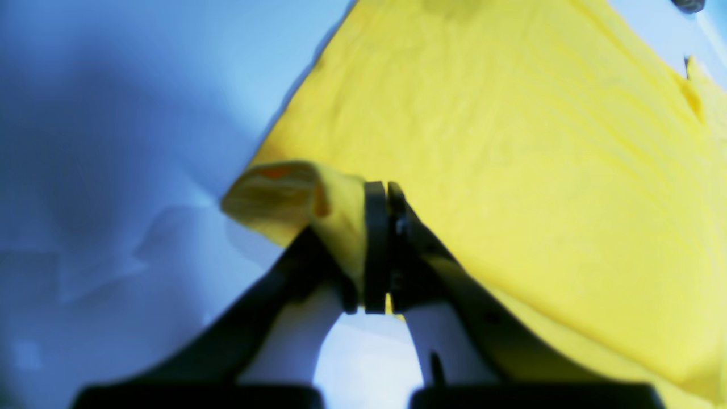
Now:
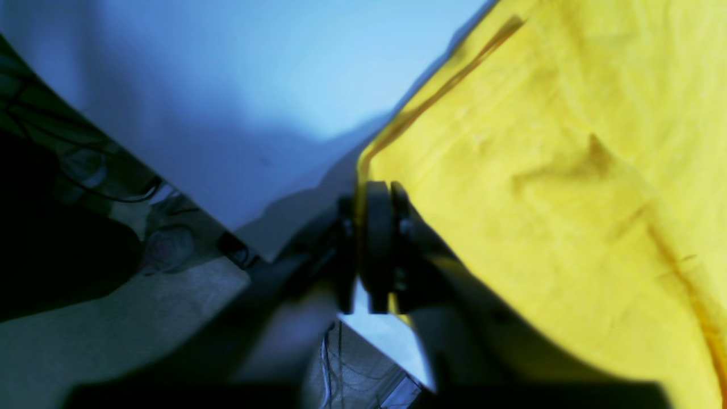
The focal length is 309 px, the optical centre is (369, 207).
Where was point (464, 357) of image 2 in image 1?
on the gripper
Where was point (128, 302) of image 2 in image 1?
out of view
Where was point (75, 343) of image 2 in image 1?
out of view
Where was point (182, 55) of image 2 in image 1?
out of view
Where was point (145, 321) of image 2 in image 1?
out of view
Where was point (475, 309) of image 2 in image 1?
on the gripper
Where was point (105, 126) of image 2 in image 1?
out of view
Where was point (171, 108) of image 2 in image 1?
out of view
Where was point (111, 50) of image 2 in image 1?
out of view
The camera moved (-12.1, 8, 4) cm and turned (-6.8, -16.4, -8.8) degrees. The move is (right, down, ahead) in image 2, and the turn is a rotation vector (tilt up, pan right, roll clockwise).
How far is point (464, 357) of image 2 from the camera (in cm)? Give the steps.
Same point in image 1: it moves with the camera, so can't triangulate
Depth by eye ≈ 6.3 cm
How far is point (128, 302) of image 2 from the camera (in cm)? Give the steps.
Same point in image 1: out of view, so can't triangulate
Depth by eye ≈ 75.8 cm
